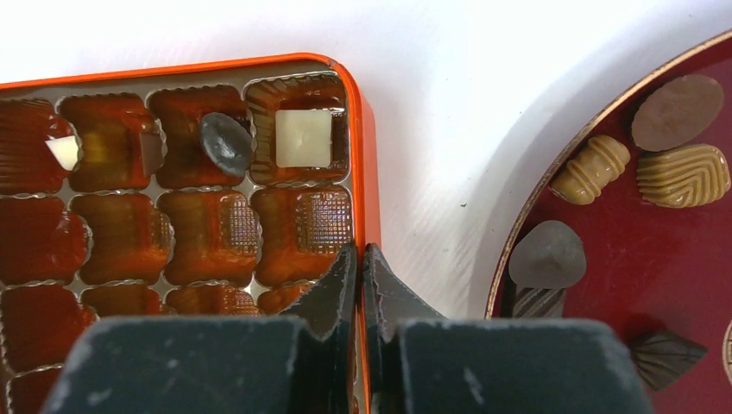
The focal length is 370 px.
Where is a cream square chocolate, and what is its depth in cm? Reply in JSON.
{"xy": [303, 137], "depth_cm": 16.4}
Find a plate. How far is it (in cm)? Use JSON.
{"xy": [691, 250], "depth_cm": 17.4}
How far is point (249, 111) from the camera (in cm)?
15.9
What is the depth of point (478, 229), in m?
0.190
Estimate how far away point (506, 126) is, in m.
0.184
